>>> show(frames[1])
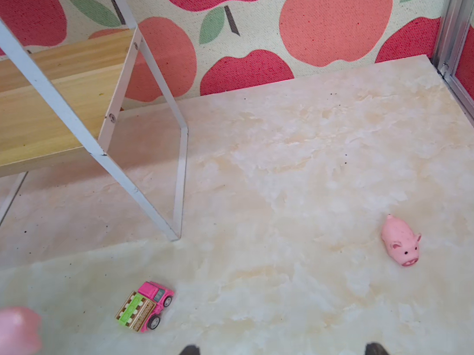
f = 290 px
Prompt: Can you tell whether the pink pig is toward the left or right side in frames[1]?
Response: right

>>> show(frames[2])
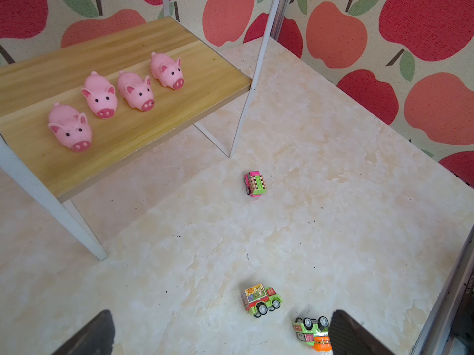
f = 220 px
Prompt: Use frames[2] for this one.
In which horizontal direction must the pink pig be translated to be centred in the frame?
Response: right

